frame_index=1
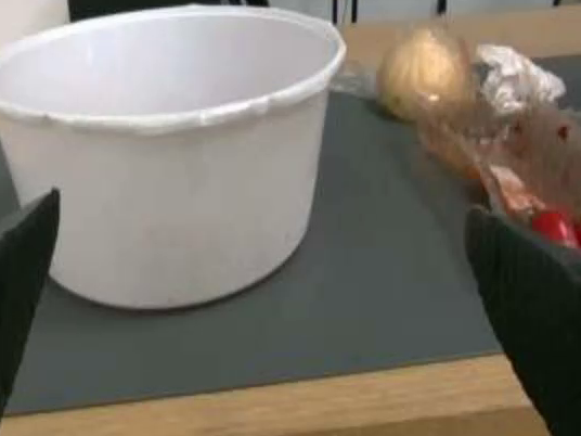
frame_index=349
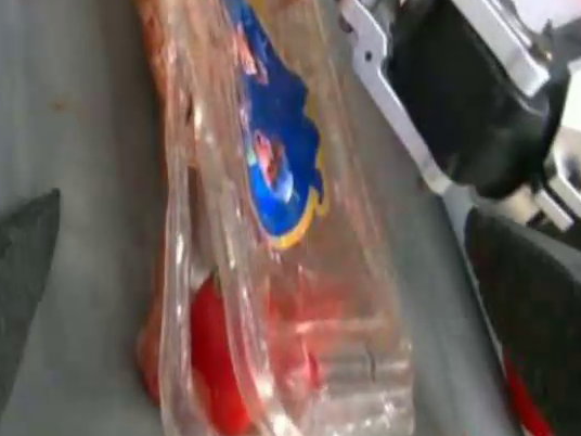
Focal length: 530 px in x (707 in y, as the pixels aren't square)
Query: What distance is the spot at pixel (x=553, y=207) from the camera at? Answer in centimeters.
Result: 15.6cm
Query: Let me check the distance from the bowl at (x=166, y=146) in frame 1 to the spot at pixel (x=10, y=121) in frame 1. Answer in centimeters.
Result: 8.2cm
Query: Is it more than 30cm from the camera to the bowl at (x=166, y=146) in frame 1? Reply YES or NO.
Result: NO
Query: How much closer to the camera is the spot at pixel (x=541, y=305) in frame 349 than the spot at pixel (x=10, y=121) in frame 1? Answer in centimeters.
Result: 14.0cm
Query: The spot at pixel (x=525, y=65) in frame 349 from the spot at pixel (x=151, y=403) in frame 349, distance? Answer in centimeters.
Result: 11.5cm
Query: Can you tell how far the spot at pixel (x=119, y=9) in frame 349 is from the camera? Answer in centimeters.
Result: 17.0cm
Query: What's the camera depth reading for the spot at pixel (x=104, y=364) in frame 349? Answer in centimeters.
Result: 12.3cm
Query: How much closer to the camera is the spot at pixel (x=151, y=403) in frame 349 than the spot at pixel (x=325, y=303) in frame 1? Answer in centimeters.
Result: 16.1cm
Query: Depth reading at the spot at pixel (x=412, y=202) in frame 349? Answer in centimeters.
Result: 33.5cm
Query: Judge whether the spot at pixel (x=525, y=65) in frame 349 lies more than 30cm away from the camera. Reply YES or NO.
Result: NO
